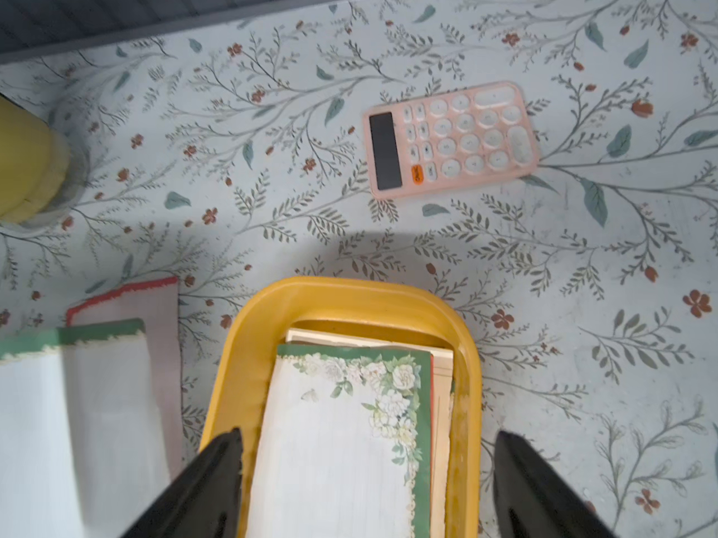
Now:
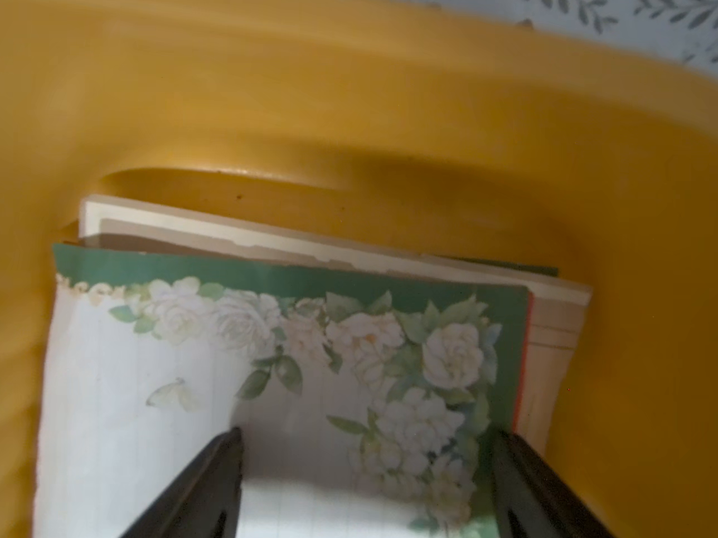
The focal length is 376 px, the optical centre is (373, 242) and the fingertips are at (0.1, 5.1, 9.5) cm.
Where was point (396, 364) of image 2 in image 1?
[384, 380]
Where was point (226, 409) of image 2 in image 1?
[326, 401]
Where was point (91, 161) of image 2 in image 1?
[290, 318]
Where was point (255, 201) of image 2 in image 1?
[338, 327]
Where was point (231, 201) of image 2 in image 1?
[331, 328]
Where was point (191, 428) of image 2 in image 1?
[315, 408]
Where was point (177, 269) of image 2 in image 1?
[314, 350]
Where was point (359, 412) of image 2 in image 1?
[372, 401]
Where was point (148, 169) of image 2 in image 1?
[306, 320]
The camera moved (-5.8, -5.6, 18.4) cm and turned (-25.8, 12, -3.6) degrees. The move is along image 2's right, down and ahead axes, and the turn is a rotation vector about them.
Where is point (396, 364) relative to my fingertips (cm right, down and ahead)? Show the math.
Same point in image 1: (384, 380)
Lens distortion: small, but non-square pixels can throw off triangulation
Estimated depth ~ 9.1 cm
Right of the camera ~ 0.6 cm
Down from the camera ~ 2.8 cm
Offset = (right, down, depth) - fingertips = (0.6, 2.8, 9.1) - (0.1, 5.1, 9.5) = (0.5, -2.3, -0.4) cm
Between the fingers? no
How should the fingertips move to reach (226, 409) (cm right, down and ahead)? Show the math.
Same point in image 1: (326, 401)
Lens distortion: small, but non-square pixels can throw off triangulation
Estimated depth ~ 9.3 cm
Right of the camera ~ -3.7 cm
Down from the camera ~ 3.9 cm
Offset = (right, down, depth) - fingertips = (-3.7, 3.9, 9.3) - (0.1, 5.1, 9.5) = (-3.8, -1.2, -0.2) cm
Between the fingers? maybe
